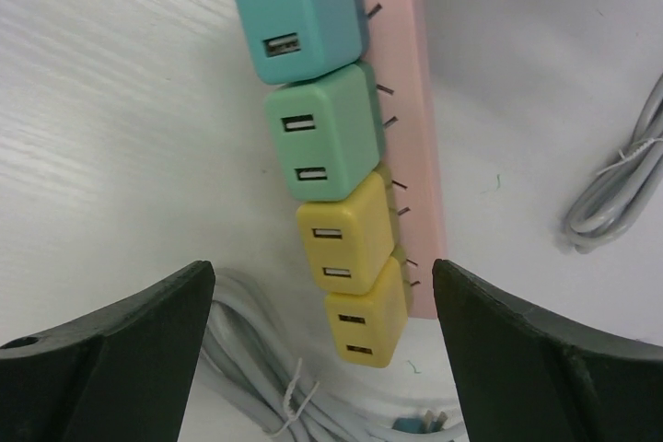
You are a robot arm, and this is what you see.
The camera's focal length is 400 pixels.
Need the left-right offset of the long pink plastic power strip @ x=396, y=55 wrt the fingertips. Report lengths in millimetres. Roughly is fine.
28 mm to the right
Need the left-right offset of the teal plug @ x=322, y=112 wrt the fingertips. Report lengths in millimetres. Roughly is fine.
1 mm to the right
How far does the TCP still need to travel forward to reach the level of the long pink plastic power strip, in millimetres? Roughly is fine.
Roughly 58 mm
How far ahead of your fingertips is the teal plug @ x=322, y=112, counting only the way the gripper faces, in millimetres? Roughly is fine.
Roughly 23 mm
